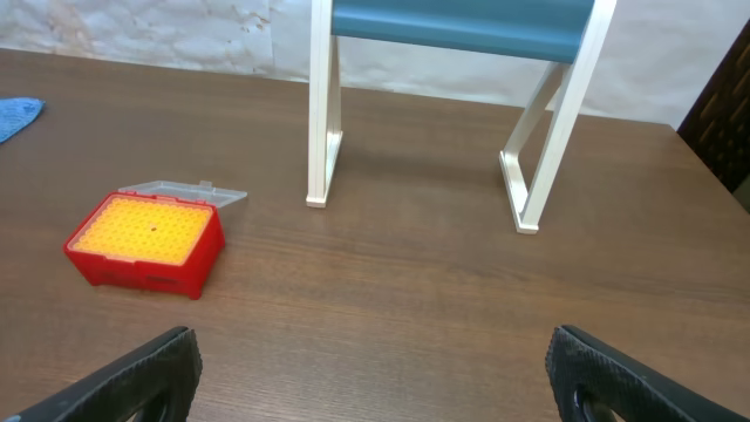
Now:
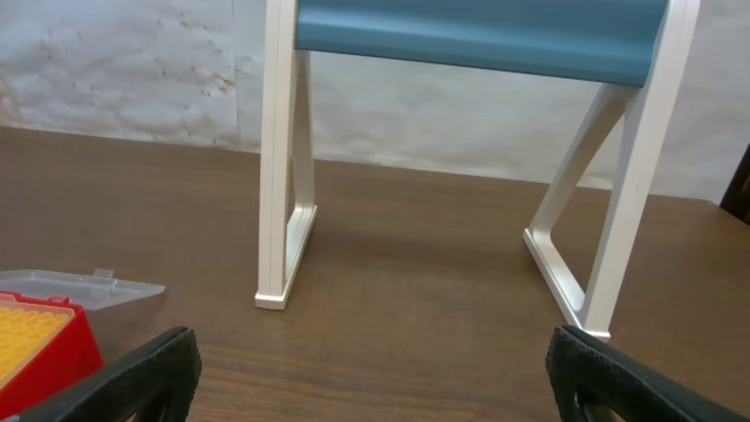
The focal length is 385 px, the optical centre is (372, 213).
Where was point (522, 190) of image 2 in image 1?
[508, 115]
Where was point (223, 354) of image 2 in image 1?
[290, 234]
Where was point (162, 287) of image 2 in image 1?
[245, 193]
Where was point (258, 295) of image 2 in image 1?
[308, 198]
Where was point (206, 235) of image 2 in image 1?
[264, 154]
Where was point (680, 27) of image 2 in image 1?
[597, 24]
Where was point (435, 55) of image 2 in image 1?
[428, 40]
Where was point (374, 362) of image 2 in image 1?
[383, 241]
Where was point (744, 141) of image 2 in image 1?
[706, 74]
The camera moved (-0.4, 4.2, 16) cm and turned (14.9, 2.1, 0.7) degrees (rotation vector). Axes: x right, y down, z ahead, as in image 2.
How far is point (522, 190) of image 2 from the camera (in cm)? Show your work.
In image 1: (508, 115)
Lens distortion: small
With the camera's turn undone = (508, 115) rotated by (-14.9, -2.1, -0.7) degrees = (488, 216)
Disparity in x = 488 - 522 = -34 px
Pixels from centre = 488 - 372 = 116 px
Depth = (focal length * move right - pixels from centre * move ahead) / disparity = (385 * (-0.4) - 116 * 16) / (-34) = (-154 - 1856) / (-34) = -2010 / (-34) = 59.1 cm
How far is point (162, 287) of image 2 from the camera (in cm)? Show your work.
In image 1: (245, 193)
Lens distortion: small
With the camera's turn undone = (245, 193) rotated by (-14.9, -2.1, -0.7) degrees = (227, 296)
Disparity in x = 227 - 162 = 65 px
Pixels from centre = 227 - 372 = -145 px
Depth = (focal length * move right - pixels from centre * move ahead) / disparity = (385 * (-0.4) - (-145) * 16) / 65 = (-154 - (-2320)) / 65 = 2166 / 65 = 33.3 cm
